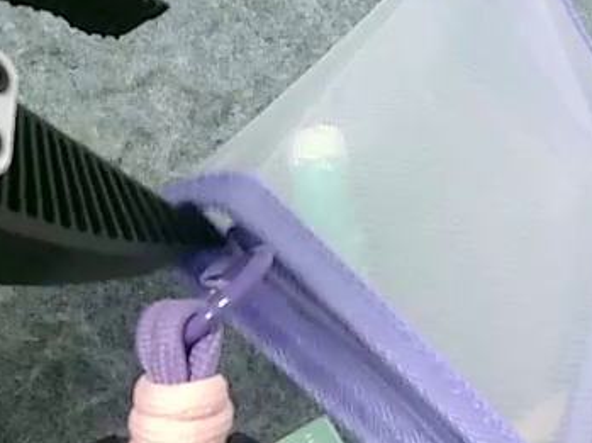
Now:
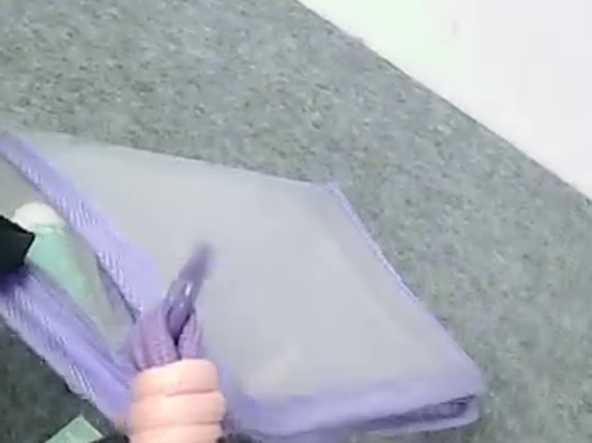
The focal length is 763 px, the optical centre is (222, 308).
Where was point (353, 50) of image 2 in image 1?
out of view
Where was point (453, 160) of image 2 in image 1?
out of view
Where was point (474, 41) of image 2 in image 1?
out of view
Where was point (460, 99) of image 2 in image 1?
out of view
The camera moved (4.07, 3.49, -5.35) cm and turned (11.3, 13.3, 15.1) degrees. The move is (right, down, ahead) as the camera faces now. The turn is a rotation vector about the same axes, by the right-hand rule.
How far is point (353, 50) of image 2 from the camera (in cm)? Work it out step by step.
Same point in image 1: out of view, so can't triangulate
Depth ~ 50.9 cm
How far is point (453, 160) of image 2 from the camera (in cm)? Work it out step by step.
Same point in image 1: out of view, so can't triangulate
Depth ~ 46.2 cm
